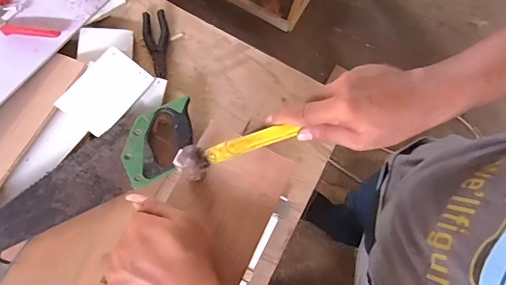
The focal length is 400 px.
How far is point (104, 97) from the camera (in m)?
0.688
